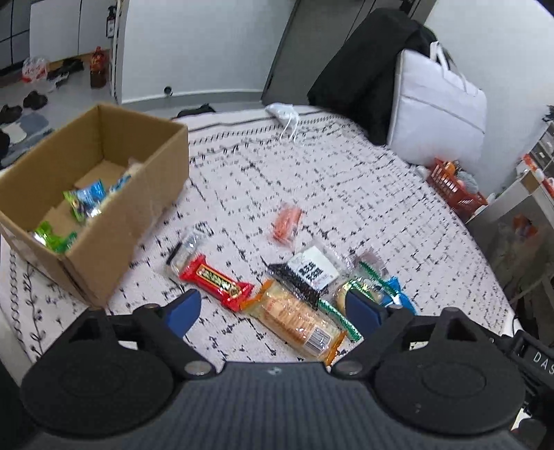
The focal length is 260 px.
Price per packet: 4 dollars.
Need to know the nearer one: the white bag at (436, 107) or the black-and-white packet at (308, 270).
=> The black-and-white packet.
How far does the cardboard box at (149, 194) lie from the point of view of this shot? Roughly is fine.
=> ~0.23 m.
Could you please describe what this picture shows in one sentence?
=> A black two-fingered gripper reaches over a table with a patterned covering, where several wrapped snack-like packets lie near an open cardboard box.
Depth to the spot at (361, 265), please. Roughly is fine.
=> ~0.30 m.
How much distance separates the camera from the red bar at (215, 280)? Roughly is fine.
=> ~0.25 m.
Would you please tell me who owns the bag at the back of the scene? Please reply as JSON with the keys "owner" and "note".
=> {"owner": null, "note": "I'm sorry, but the photo can't show who owns the bag."}
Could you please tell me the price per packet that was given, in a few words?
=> 4 dollars.
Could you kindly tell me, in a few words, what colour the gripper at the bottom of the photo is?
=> Mostly black.
